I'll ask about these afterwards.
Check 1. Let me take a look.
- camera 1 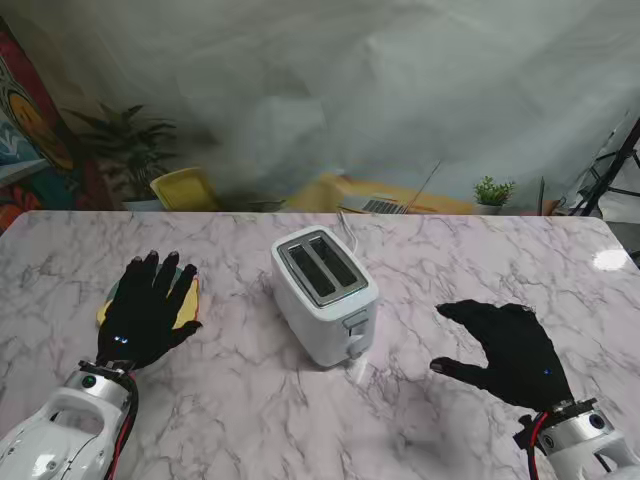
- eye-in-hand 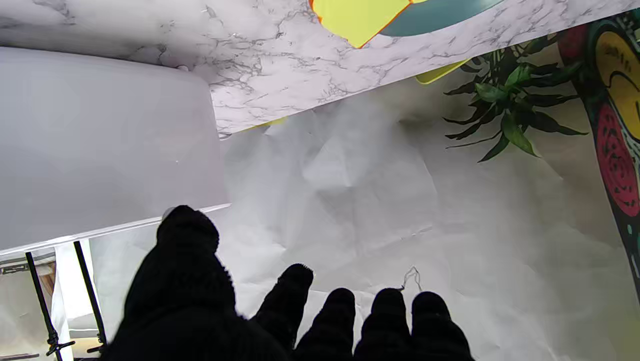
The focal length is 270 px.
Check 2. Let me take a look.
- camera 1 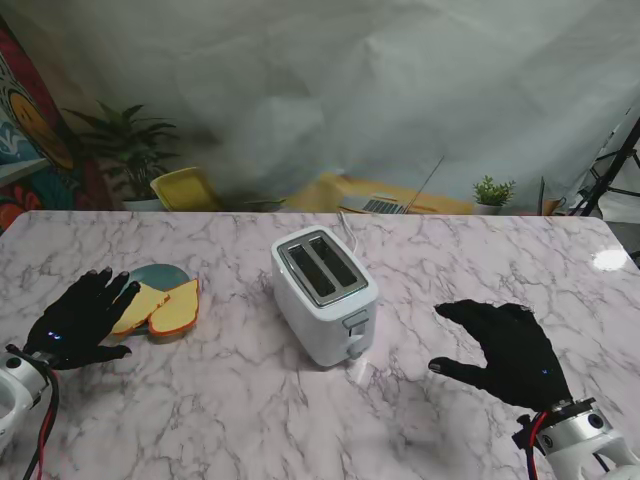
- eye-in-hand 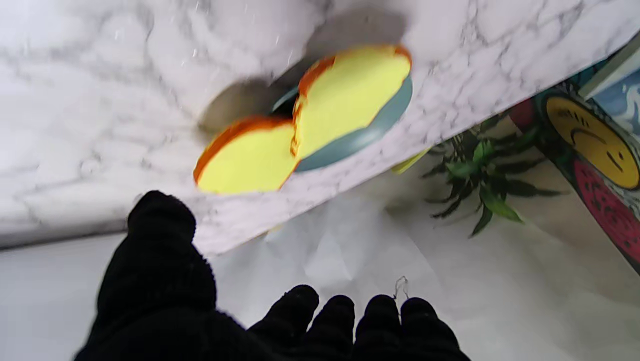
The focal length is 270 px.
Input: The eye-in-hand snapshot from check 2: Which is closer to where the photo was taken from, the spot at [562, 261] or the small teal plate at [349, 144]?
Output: The small teal plate at [349, 144] is the nearer one.
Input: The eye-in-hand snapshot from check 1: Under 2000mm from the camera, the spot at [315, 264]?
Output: yes
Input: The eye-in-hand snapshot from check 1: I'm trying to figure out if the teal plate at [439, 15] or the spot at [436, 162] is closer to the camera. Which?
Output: The teal plate at [439, 15] is nearer.
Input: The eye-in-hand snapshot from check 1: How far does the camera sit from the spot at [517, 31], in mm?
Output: The depth is 423mm.
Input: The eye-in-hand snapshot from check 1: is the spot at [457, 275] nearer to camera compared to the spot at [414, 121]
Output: yes
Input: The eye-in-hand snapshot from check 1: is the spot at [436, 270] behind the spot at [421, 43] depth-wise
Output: yes
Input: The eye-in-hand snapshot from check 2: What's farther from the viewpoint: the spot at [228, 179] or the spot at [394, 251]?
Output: The spot at [394, 251] is more distant.
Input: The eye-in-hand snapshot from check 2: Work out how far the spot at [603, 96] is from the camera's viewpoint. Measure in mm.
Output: Somewhere near 655mm.
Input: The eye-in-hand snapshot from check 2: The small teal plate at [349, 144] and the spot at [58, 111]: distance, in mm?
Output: Estimated: 276mm.
